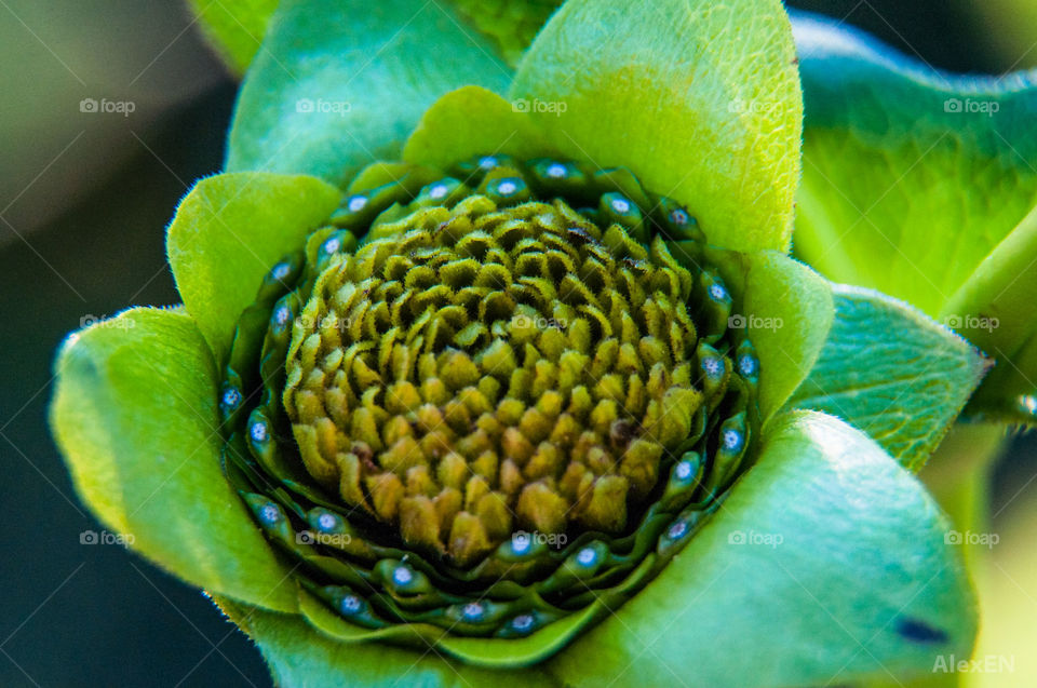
3D distance between the blurred green leaf located at 159,453 and pixel 833,259 (cm): 4
the central cone range from camera (cm): 7
the blurred green leaf located at 159,453 depth value (cm): 7
estimated depth of the green petal located at 795,580 (cm): 6
pixel 833,259 camera depth (cm): 9
distance camera to pixel 627,421 (cm): 7
viewer distance to pixel 489,22 (cm): 9
distance from camera to pixel 344,169 (cm): 8
